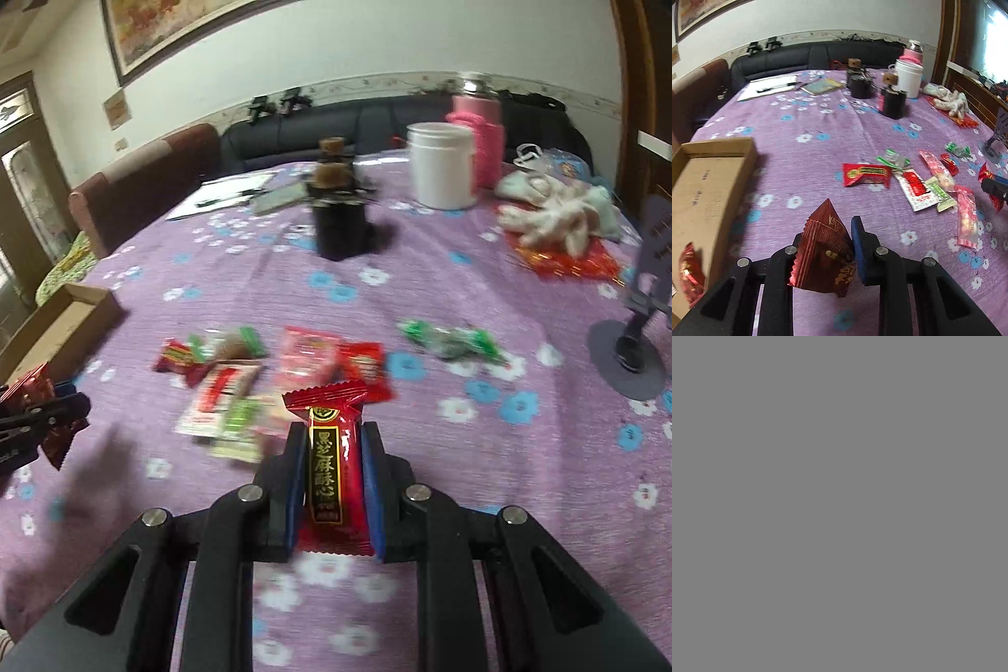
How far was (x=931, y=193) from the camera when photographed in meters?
0.17

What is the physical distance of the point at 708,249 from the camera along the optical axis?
0.12 m

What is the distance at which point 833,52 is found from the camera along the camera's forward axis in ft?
3.62

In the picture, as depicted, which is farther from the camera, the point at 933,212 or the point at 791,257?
the point at 933,212

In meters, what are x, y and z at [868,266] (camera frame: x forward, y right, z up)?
(0.066, 0.015, -0.048)

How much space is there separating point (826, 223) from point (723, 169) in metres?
0.23

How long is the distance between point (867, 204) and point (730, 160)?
229 millimetres

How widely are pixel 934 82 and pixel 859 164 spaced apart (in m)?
1.67

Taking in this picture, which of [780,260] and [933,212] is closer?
[780,260]

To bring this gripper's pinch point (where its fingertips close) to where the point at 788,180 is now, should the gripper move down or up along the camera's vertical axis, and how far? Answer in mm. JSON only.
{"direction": "up", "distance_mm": 27}

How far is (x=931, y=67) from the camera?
4.208ft

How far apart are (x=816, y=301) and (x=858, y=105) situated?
36.5 centimetres

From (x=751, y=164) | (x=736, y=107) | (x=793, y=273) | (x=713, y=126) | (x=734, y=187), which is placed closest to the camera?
(x=793, y=273)

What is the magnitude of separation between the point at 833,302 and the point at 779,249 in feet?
0.26

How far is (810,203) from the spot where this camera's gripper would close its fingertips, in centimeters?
6.2

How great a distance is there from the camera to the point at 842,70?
3.200ft

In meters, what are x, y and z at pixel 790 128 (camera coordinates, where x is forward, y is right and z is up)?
(0.281, -0.093, 0.076)

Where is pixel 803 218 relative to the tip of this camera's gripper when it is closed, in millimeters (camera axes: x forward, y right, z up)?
(41, -37, -14)

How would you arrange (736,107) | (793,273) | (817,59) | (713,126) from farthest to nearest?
(817,59) > (736,107) > (713,126) > (793,273)

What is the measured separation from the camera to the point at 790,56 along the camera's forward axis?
107.2 cm

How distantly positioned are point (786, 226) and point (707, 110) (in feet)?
4.61

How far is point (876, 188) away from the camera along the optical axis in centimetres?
19.9

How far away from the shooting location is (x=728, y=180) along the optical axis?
0.640ft

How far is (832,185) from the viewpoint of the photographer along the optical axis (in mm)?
200

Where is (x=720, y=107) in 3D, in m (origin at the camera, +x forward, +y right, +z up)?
(0.954, -0.960, 0.513)

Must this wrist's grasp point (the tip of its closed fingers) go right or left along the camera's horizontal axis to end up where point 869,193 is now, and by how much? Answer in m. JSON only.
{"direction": "right", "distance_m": 0.042}

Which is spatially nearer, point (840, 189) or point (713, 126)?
point (840, 189)
